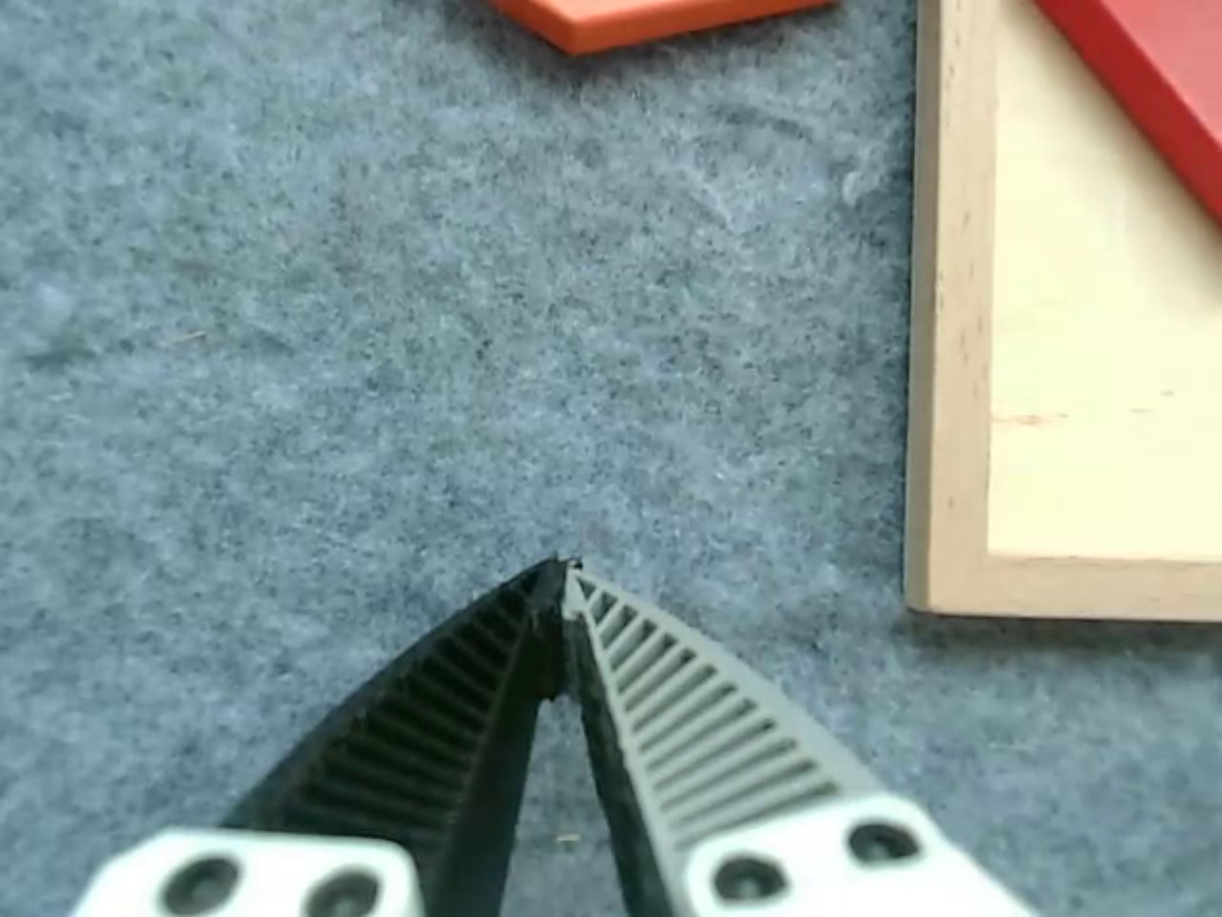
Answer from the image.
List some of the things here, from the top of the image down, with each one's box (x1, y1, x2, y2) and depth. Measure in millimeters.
1. wooden tray: [907, 0, 1222, 619]; 137 mm
2. red block: [1037, 0, 1222, 222]; 132 mm

